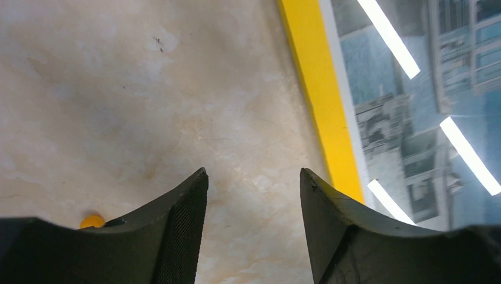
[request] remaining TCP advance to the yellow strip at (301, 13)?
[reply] That'd be 3.5 in.
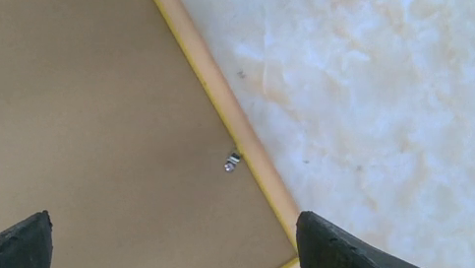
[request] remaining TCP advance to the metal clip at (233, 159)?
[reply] That'd be 5.2 in.
